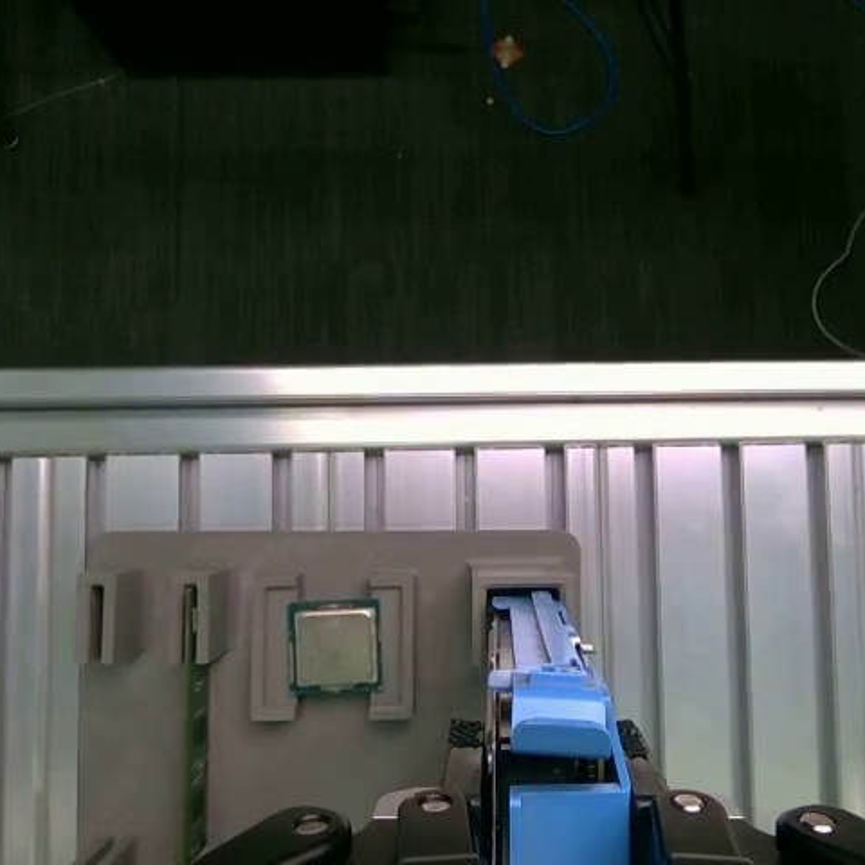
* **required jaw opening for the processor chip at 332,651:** 3.6 cm.
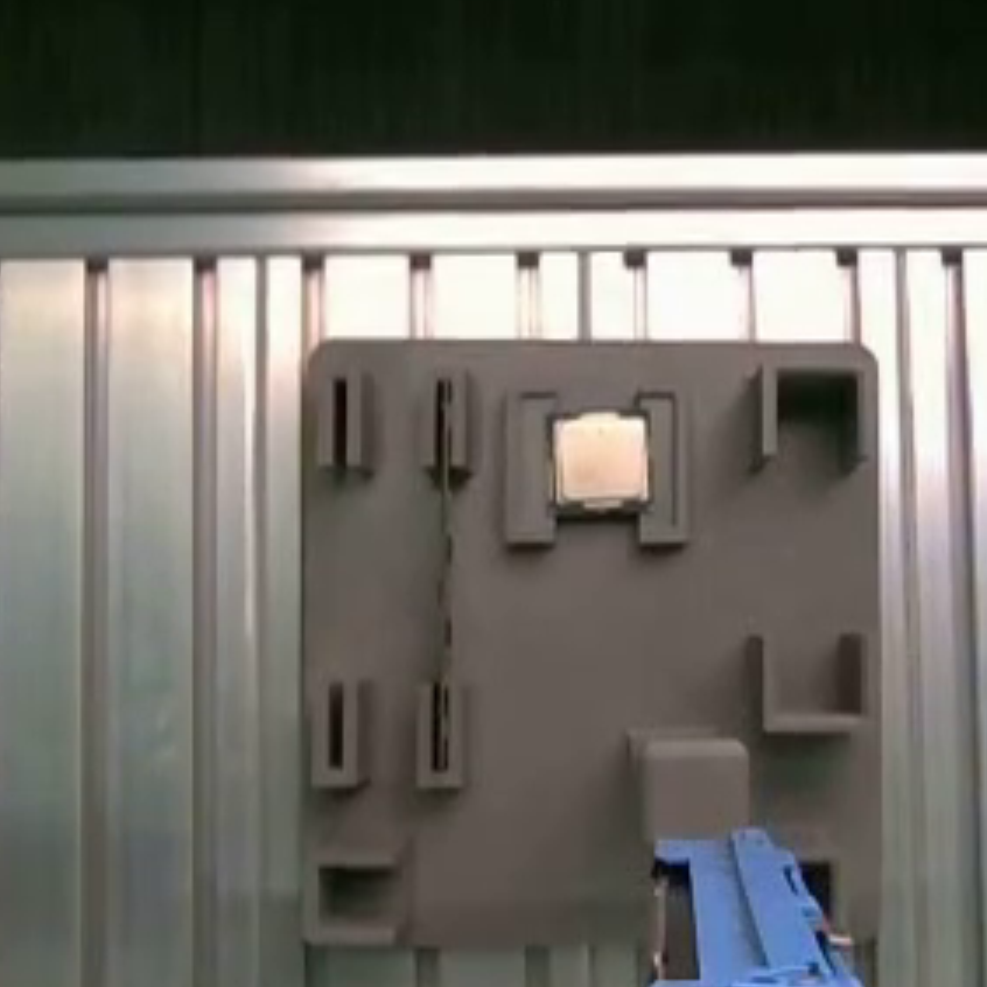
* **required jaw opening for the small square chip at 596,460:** 3.3 cm.
